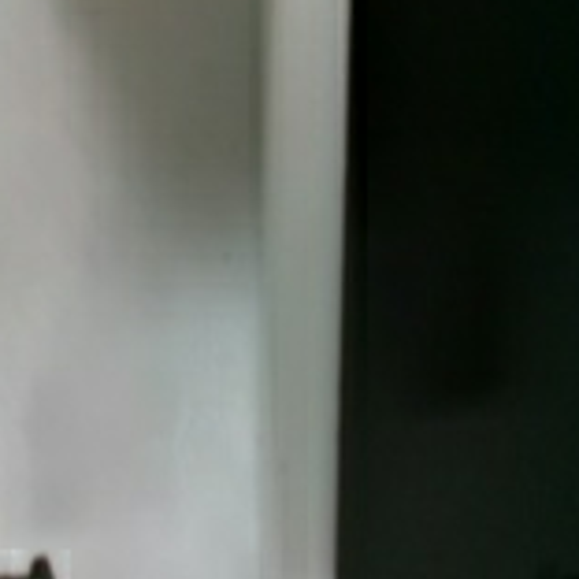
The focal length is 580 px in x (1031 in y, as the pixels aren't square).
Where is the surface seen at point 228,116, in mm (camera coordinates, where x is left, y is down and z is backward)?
(9, -15, -89)

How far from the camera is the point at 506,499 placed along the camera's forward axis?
0.361 feet

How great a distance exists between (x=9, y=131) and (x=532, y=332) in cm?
8.7

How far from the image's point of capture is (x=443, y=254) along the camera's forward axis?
9.9 centimetres

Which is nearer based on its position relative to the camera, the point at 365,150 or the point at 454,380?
the point at 365,150

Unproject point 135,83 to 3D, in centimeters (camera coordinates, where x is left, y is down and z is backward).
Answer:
(2.3, -1.7, -8.6)

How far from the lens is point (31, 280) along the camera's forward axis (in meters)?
0.089

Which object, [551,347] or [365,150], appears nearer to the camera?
[365,150]

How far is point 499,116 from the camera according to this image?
9.6 centimetres

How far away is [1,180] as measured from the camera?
8.6 centimetres

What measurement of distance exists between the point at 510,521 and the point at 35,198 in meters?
0.089

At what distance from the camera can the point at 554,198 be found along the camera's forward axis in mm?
100

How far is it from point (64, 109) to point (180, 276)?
0.022 meters

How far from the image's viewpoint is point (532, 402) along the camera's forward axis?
0.351 ft

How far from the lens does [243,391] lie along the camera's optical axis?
0.316 ft

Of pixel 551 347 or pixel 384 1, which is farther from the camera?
pixel 551 347

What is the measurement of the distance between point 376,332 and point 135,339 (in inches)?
1.50

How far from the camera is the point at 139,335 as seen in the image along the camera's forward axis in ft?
0.306

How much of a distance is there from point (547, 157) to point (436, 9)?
0.95 inches

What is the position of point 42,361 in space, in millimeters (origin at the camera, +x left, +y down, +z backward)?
(40, 7, -92)
